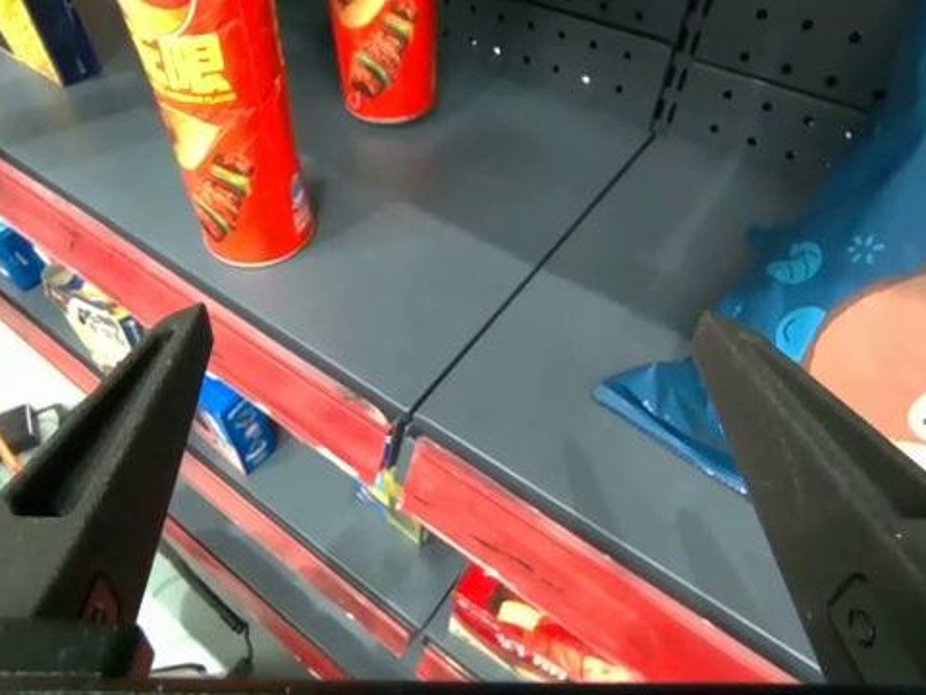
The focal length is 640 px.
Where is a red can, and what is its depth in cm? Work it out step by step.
Position in the image: (390, 56)
Endpoints: (340, 61), (435, 61)
Size in pixels = 435 - 340 = 95 px
Actual size ≈ 6.2 cm
Depth = focal length · actual size / size in pixels = 640 · 6.2 / 95 = 41.8 cm
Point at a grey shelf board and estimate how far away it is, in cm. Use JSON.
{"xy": [404, 572], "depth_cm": 67.0}
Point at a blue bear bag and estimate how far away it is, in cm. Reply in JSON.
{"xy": [884, 290], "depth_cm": 22.3}
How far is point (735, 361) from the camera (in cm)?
10.5
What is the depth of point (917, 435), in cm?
22.4
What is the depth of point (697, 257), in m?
0.371
